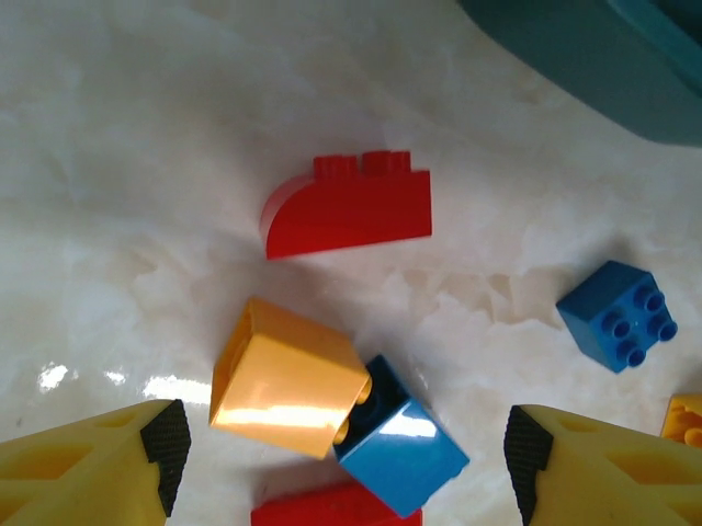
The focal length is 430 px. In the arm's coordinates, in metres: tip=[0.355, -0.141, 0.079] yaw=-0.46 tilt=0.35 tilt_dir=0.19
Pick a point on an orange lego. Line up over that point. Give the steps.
Orange lego: pixel (291, 377)
Going straight down, the gripper lands at: (315, 357)
Offset right in the image ~ -0.006 m
Offset up in the image ~ -0.005 m
Image right, in the arm's axes = (cos(yaw), sin(yaw)) = (cos(-0.46), sin(-0.46)) = (0.896, -0.444)
Image up, in the arm's axes = (-sin(yaw), cos(yaw)) = (0.444, 0.896)
Move = offset right * image right + offset up * image up = -0.006 * (0.896, -0.444) + (-0.005) * (0.444, 0.896) = (-0.008, -0.002) m
New position = tip + move = (0.355, -0.141) + (-0.008, -0.002) = (0.347, -0.143) m
Distance to move = sqrt((-0.008)**2 + (-0.002)**2) = 0.008 m
Lined up to begin with (within 0.02 m)? 0.008 < 0.02, so yes
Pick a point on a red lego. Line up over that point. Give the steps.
Red lego: pixel (347, 504)
Going straight down, the gripper lands at: (315, 357)
Offset right in the image ~ 0.016 m
Offset up in the image ~ -0.073 m
Image right, in the arm's axes = (cos(yaw), sin(yaw)) = (cos(-0.46), sin(-0.46)) = (0.896, -0.444)
Image up, in the arm's axes = (-sin(yaw), cos(yaw)) = (0.444, 0.896)
Move = offset right * image right + offset up * image up = 0.016 * (0.896, -0.444) + (-0.073) * (0.444, 0.896) = (-0.018, -0.073) m
New position = tip + move = (0.355, -0.141) + (-0.018, -0.073) = (0.337, -0.214) m
Distance to move = sqrt((-0.018)**2 + (-0.073)**2) = 0.075 m
Lined up to begin with (within 0.02 m)? 0.075 >= 0.02, so no
